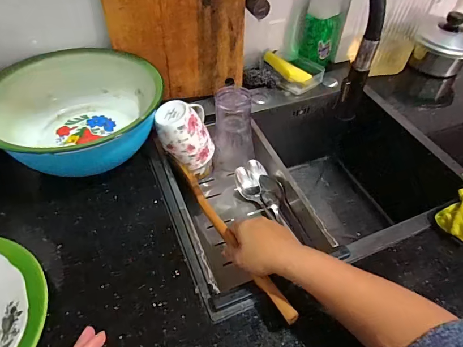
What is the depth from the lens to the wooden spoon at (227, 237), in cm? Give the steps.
Edge pixels: (173, 161), (295, 322)
Actual size parallel to the image plane ~ 28.8 cm
Apparent size = sqrt((295 - 173)**2 + (322 - 161)**2) = 202 px
Focal length ~ 340 px
Depth = focal length * actual size / apparent size = 340 * 28.8 / 202 = 48.5 cm
